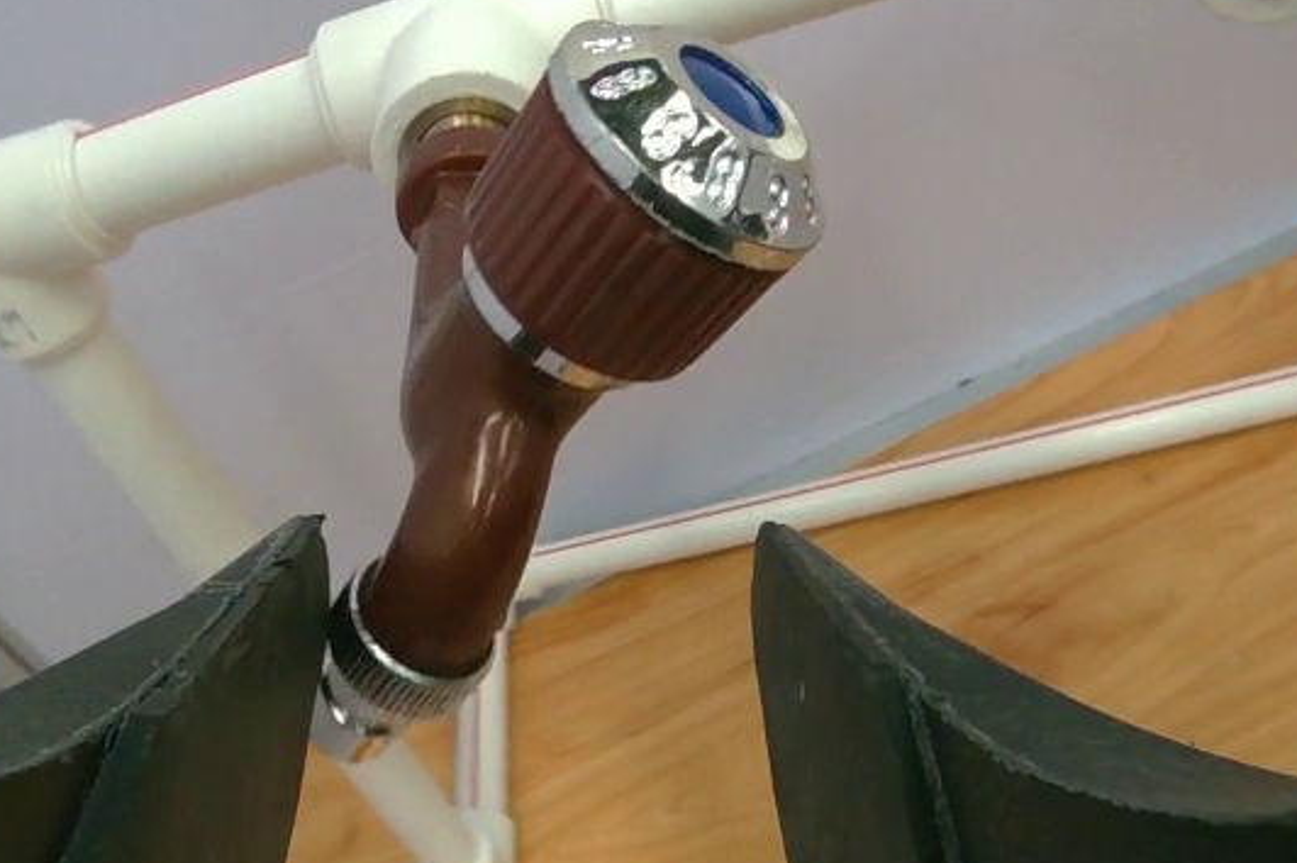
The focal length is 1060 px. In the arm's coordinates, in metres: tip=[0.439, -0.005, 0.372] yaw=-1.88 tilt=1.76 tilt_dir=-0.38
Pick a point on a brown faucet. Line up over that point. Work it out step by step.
Brown faucet: at (605, 218)
Spot straight below the gripper: (540, 545)
Offset right in the image ~ 0.024 m
Offset up in the image ~ 0.000 m
Image right, in the arm's axes = (cos(yaw), sin(yaw)) = (cos(-1.88), sin(-1.88)) = (-0.304, -0.953)
Image up, in the arm's axes = (-sin(yaw), cos(yaw)) = (0.953, -0.304)
Move = offset right * image right + offset up * image up = 0.024 * (-0.304, -0.953) + 0.000 * (0.953, -0.304) = (-0.007, -0.023) m
New position = tip + move = (0.439, -0.005) + (-0.007, -0.023) = (0.432, -0.028) m
Distance to move = sqrt((-0.007)**2 + (-0.023)**2) = 0.024 m
Lined up already (within 0.02 m)? 0.024 >= 0.02, so no
